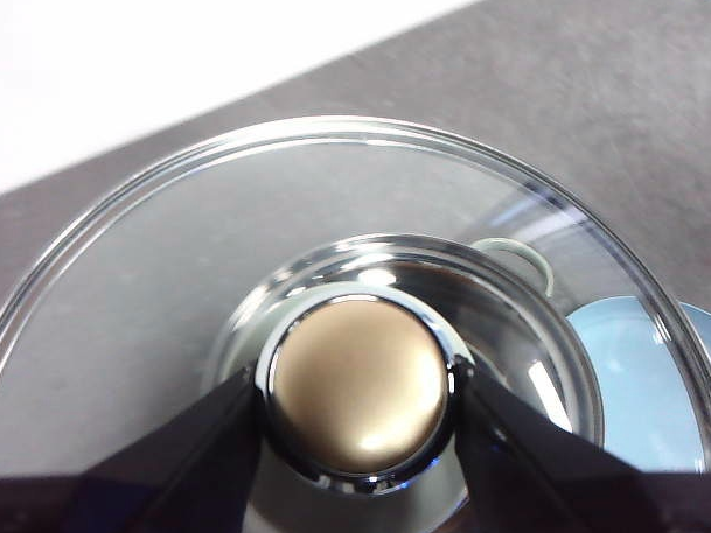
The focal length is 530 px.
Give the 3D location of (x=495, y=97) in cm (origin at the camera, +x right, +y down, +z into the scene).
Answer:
(19.2, -23.2, 72.8)

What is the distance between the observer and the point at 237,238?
1.665 ft

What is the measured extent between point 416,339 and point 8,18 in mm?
617

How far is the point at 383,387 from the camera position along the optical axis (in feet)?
0.355

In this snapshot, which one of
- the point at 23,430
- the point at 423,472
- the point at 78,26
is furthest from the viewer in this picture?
the point at 78,26

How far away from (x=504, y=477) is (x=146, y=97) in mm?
703

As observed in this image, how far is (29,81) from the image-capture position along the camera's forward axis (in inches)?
23.12

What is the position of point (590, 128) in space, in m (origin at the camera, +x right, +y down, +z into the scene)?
(0.299, -0.176, 0.677)

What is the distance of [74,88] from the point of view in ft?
2.037

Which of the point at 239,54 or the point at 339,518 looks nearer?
the point at 339,518

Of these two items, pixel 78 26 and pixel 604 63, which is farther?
pixel 604 63

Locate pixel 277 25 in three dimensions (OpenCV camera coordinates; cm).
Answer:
(-10.5, -32.6, 71.8)

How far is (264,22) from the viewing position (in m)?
0.705

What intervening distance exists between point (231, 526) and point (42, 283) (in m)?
0.104

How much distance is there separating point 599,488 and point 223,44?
28.74 inches

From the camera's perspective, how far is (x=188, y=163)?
185mm

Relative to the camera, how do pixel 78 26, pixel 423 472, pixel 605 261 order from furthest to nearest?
pixel 78 26 > pixel 605 261 > pixel 423 472

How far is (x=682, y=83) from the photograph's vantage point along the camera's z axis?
2.370 feet

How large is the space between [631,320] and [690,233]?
5.76 inches

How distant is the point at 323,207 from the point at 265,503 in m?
0.445

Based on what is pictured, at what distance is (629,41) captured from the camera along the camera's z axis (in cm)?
79.2

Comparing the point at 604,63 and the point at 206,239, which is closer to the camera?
the point at 206,239

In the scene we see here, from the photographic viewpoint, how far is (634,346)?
480 mm
